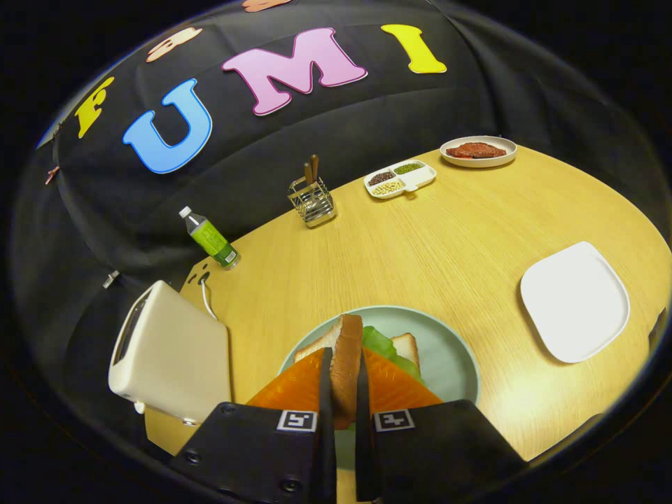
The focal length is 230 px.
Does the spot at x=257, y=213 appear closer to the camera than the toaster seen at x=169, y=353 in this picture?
No

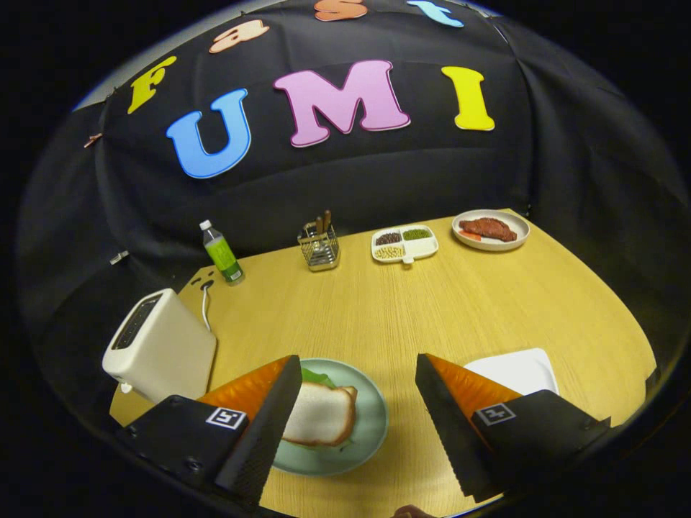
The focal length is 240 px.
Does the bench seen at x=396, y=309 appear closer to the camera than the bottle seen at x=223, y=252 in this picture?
Yes

